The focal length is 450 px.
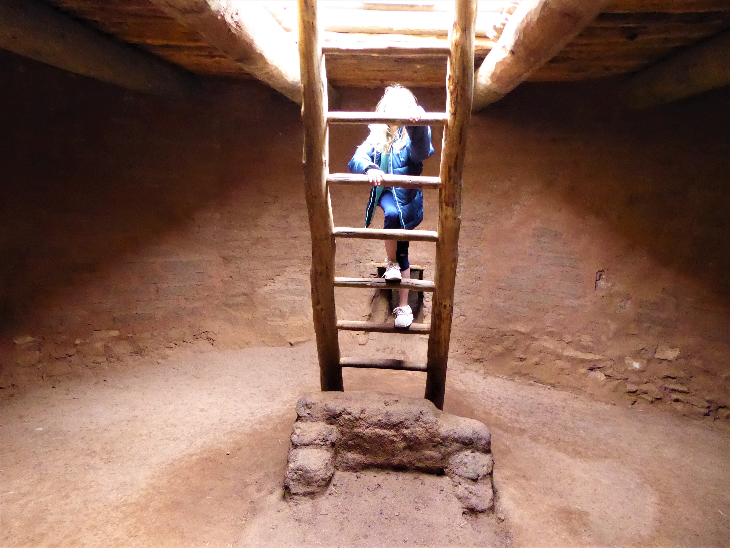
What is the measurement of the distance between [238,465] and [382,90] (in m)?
3.29

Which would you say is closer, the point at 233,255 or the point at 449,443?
the point at 449,443

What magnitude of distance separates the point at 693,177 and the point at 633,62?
992 mm

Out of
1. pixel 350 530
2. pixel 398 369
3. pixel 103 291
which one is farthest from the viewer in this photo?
pixel 103 291

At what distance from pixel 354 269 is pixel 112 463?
238 centimetres

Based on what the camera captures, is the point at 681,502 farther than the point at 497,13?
No

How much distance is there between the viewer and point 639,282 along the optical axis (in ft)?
11.9

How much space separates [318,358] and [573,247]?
2371 millimetres

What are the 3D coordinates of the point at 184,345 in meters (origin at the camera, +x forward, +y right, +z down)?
(3.98, -1.59, 0.63)

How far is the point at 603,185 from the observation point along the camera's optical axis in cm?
376

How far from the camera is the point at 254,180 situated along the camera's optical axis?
416cm

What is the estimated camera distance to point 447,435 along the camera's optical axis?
231cm

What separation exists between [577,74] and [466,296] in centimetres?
202

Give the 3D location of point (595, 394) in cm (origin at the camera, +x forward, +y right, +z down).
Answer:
(362, 186, 97)

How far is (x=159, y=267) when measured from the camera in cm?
394

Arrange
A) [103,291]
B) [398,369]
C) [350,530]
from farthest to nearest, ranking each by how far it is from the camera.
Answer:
[103,291]
[398,369]
[350,530]

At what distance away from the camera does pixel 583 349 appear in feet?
12.3

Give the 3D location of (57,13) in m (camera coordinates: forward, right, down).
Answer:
(2.71, -1.85, -1.57)

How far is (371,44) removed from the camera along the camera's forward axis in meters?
2.11

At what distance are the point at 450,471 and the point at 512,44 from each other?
2411mm

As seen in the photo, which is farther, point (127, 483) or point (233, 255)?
point (233, 255)

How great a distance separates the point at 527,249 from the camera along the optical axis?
3.95 metres

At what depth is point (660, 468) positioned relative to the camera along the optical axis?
2.66 m
